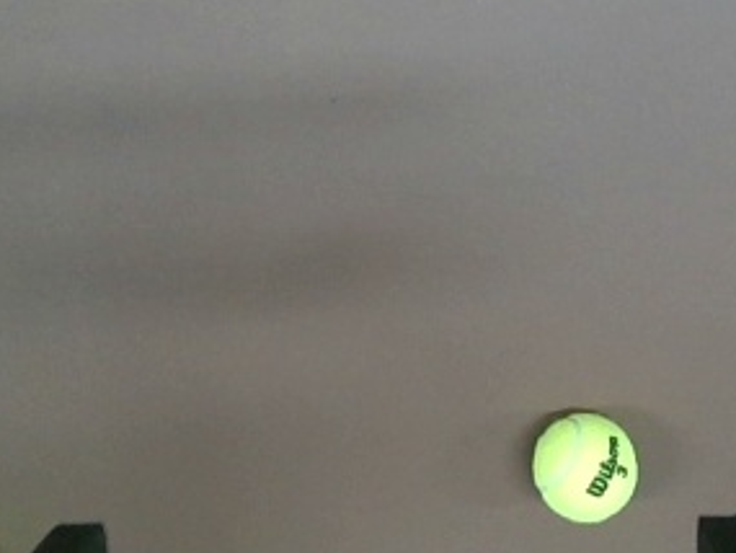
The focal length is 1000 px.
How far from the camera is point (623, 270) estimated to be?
649 millimetres

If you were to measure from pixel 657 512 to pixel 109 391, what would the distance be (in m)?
0.391

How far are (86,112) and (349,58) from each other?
17.3cm

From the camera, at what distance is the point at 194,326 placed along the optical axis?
2.282 feet

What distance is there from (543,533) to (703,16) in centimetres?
37.6

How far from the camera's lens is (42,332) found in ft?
2.324

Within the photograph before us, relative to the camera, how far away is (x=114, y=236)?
0.679 metres

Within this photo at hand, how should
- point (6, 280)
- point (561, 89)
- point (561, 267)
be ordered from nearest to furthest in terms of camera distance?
point (561, 89) < point (561, 267) < point (6, 280)

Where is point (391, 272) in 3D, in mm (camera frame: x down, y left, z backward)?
(-4, -17, -667)

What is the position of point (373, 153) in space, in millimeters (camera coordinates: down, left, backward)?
(-79, -4, -640)

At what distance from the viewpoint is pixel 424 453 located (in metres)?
0.711

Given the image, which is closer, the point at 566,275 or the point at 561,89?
the point at 561,89

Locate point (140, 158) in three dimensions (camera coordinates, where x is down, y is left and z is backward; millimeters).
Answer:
(-77, 145, -658)

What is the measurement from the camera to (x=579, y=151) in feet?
2.050

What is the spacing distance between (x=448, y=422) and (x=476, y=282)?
0.104 metres

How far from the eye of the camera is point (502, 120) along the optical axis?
0.623 metres

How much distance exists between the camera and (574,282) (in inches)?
25.82

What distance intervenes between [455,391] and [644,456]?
0.458 feet

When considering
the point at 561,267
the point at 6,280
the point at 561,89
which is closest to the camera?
the point at 561,89

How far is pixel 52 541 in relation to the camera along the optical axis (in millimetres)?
158

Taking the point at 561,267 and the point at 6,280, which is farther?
the point at 6,280

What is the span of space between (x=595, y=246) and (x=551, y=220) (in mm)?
34
